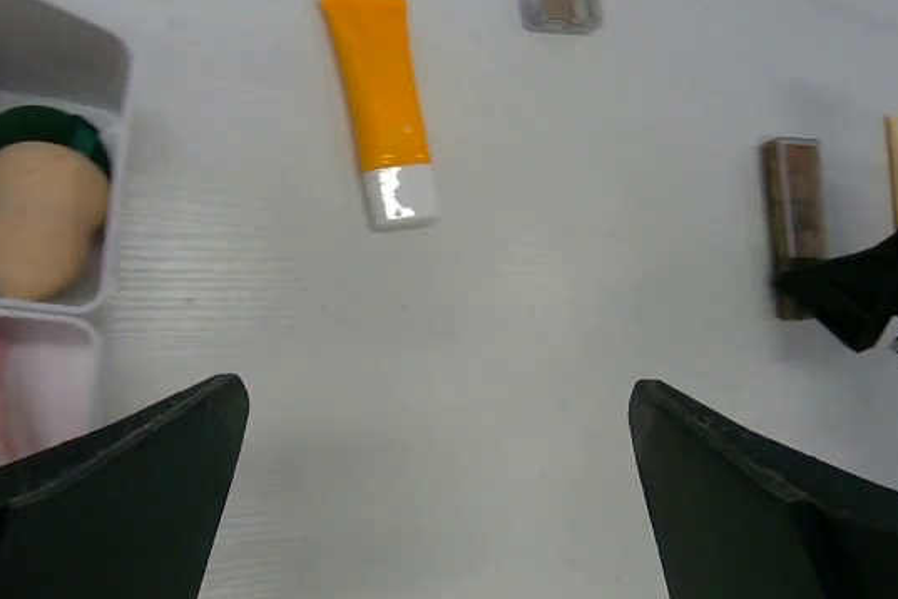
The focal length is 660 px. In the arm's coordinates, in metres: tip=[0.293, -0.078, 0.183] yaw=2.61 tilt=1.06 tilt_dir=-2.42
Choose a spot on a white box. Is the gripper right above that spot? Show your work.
White box: pixel (9, 49)
Spot straight below the gripper: (268, 383)
Gap right in the image ≈ -0.101 m
Gap up in the image ≈ 0.113 m
Image right, in the arm's axes = (cos(yaw), sin(yaw)) = (cos(2.61), sin(2.61)) = (-0.862, 0.507)
Image up, in the arm's axes = (-sin(yaw), cos(yaw)) = (-0.507, -0.862)
Move = gap right · image right + gap up · image up = -0.101 · (-0.862, 0.507) + 0.113 · (-0.507, -0.862) = (0.030, -0.149) m
Target = tip + move = (0.293, -0.078) + (0.030, -0.149) = (0.323, -0.227) m
Distance to move = √(0.030² + (-0.149)²) = 0.152 m
Lined up (within 0.02 m)? 0.152 ≥ 0.02, so no
